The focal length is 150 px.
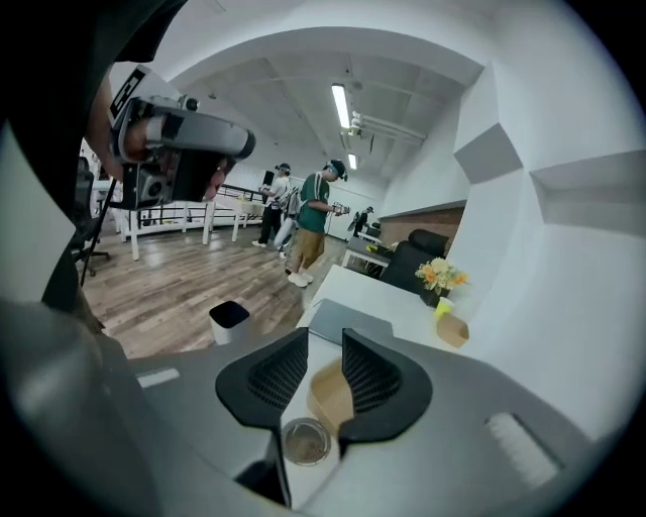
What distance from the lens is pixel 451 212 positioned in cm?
110.4

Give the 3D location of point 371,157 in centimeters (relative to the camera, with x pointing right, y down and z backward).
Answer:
(149.0, -308.7, -418.1)

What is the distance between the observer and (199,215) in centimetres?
273.6

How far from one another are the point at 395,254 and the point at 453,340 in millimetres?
985

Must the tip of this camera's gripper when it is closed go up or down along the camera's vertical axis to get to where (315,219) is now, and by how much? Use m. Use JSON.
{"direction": "up", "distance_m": 0.468}

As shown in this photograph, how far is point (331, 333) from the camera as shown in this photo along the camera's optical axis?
1.062 ft

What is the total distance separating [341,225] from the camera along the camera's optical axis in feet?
20.15

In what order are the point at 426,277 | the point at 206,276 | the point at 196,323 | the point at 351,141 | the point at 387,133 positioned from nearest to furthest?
the point at 426,277, the point at 196,323, the point at 206,276, the point at 387,133, the point at 351,141

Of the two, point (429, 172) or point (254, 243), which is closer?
point (429, 172)

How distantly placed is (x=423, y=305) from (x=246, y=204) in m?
2.98

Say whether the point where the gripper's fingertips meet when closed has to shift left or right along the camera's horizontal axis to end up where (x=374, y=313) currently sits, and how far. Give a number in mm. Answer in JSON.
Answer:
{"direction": "right", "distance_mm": 180}

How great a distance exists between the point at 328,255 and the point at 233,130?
11.758ft

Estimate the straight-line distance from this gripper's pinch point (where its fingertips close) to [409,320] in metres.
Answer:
0.53

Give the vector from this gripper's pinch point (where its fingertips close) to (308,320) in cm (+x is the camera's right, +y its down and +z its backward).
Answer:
(-3.2, 10.6, -25.2)

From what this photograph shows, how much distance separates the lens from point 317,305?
0.44 m

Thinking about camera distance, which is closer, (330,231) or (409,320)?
(409,320)

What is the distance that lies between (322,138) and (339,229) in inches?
134.36

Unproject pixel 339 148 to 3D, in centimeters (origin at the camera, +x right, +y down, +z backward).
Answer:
(53.9, -373.0, -469.1)

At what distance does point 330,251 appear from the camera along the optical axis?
4.12 meters

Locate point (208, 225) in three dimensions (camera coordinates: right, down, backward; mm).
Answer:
(-1940, -508, -2189)

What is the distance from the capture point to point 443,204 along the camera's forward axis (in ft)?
3.54

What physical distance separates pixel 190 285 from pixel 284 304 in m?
1.01

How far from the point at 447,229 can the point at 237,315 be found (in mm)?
1841

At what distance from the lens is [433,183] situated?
4.420ft

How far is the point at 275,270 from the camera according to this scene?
7.215 ft

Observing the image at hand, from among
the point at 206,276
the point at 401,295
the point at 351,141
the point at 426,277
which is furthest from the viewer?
the point at 351,141
